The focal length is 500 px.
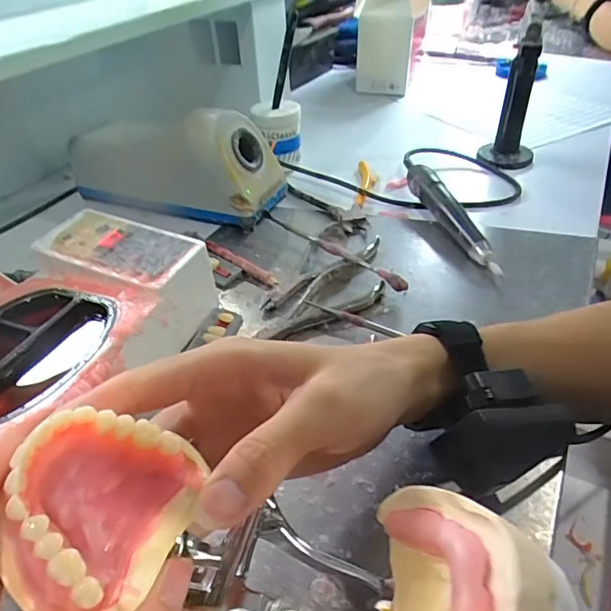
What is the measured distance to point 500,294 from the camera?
15.15 inches

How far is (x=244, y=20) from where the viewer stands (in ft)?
2.135

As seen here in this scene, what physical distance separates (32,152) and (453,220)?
510 millimetres

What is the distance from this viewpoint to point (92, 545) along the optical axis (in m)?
0.154

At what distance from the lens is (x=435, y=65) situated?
98.2 centimetres

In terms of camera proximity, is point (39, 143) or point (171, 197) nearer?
point (171, 197)

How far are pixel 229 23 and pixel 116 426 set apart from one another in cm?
65.1

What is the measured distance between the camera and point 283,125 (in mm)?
554

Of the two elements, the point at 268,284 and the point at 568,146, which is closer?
the point at 268,284

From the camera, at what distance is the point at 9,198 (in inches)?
22.43

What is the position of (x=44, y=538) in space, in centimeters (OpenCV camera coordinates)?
(-7.1, 6.3, 13.6)

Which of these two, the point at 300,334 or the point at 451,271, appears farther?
the point at 451,271

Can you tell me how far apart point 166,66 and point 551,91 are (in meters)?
0.605

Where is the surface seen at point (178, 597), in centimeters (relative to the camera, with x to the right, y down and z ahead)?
(-4.0, 9.2, 15.9)

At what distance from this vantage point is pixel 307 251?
0.446 metres

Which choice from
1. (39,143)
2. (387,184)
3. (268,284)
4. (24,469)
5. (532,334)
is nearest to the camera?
(24,469)

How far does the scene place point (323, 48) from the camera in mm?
1001

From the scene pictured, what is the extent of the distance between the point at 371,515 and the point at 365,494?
0.011 m

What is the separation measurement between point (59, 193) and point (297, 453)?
1.666 feet

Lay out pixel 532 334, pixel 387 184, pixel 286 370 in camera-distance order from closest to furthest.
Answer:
pixel 286 370 < pixel 532 334 < pixel 387 184

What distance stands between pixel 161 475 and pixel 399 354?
0.380ft

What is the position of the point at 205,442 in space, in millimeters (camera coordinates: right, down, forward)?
(-44, 60, 221)

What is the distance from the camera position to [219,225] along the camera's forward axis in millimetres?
500
